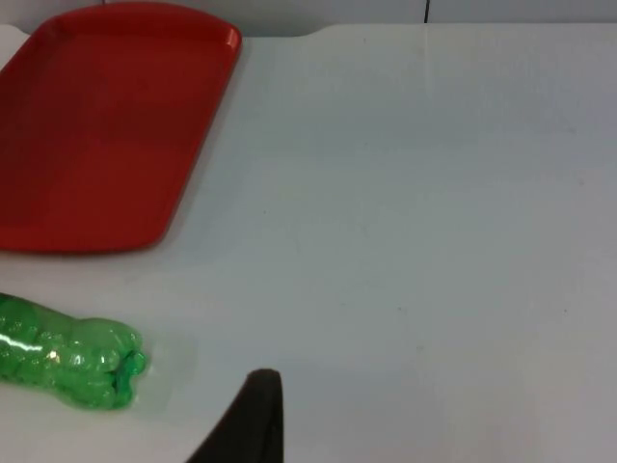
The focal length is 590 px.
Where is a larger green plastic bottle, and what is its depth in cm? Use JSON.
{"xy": [87, 361], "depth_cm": 38.9}
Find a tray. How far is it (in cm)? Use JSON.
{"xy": [112, 91], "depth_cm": 65.2}
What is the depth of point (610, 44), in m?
0.675
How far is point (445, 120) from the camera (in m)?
0.602
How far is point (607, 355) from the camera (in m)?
0.425
